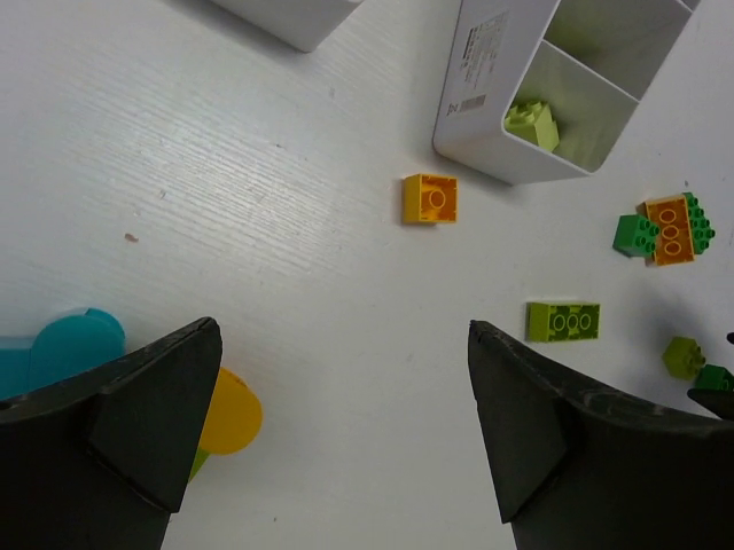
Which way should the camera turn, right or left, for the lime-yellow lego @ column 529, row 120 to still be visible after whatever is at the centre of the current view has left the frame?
Right
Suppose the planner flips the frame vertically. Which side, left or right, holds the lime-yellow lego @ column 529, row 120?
Right
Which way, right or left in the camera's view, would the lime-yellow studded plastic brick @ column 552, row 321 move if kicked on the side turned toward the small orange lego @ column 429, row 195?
Right
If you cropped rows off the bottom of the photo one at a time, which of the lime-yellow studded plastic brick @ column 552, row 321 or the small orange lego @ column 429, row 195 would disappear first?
The lime-yellow studded plastic brick
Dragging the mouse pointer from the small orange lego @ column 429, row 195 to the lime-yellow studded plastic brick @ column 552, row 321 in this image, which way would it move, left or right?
Right
